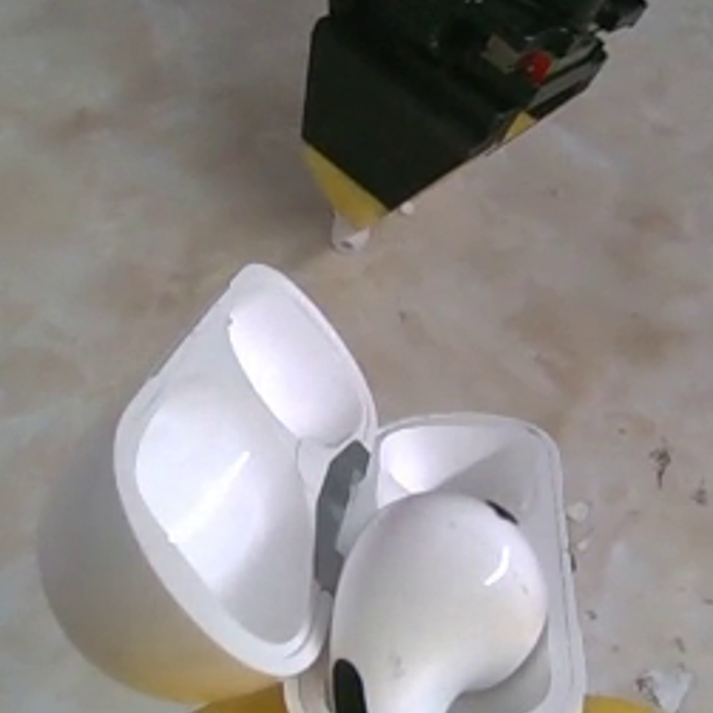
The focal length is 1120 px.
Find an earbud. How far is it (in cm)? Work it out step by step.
Position in the image: (441, 589)
Opposite edges: (337, 602), (540, 627)
Apparent size = sqrt((540 - 337)**2 + (627 - 602)**2) = 205 px
Actual size ~ 1.4 cm
Distance = focal length * actual size / apparent size = 1120 * 1.4 / 205 = 7.6 cm
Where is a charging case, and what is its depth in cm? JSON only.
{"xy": [203, 518], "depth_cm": 8.0}
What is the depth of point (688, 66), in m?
0.53
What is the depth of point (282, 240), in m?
0.38
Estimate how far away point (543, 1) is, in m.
0.31
